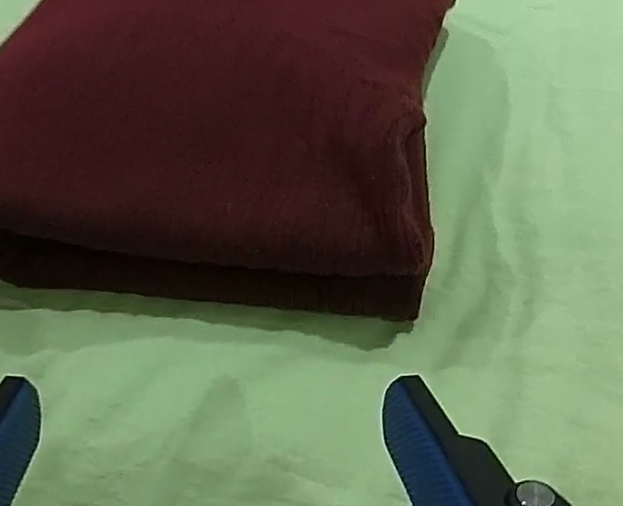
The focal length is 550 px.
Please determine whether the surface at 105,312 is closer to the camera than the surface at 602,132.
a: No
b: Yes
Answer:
b
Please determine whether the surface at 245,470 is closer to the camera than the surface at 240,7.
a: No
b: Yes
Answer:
b
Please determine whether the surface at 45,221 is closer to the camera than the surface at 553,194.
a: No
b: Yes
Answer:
b
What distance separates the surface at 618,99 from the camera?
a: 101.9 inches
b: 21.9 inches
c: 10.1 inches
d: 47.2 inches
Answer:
c
